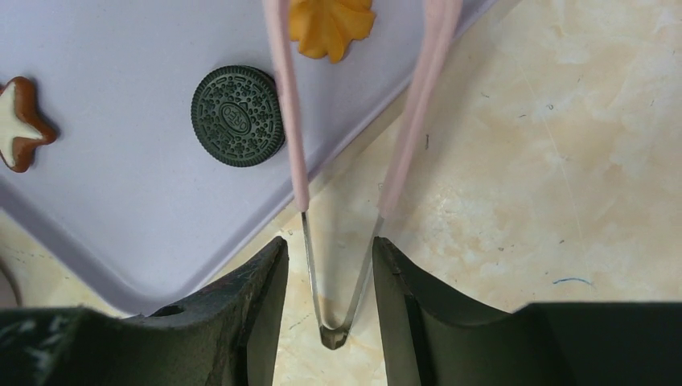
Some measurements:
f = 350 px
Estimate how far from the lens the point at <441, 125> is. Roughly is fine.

Maybe 6 in.

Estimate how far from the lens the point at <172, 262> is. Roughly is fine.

Maybe 8 in.

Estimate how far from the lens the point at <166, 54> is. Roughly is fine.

Maybe 7 in.

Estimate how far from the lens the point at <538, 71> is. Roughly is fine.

Maybe 6 in.

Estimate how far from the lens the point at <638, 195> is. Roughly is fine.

Maybe 6 in.

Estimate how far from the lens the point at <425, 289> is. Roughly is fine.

Maybe 3 in.

